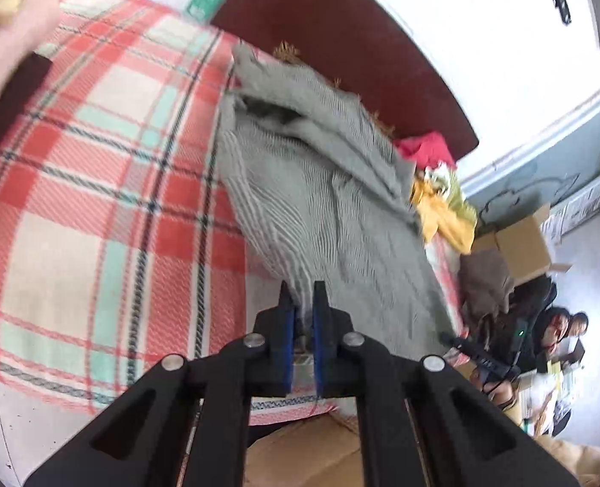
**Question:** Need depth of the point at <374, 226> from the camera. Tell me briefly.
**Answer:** Somewhere near 15.3 in.

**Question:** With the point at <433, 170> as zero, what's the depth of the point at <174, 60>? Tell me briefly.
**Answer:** Depth difference is -13.6 in.

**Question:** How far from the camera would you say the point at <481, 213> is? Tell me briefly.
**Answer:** Roughly 45.0 in from the viewpoint.

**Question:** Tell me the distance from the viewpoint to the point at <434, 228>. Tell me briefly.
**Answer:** Looks like 21.8 in.

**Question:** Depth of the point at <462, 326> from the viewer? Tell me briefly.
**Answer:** Its depth is about 20.4 in.

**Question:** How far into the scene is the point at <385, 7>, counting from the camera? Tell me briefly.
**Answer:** About 13.6 in.

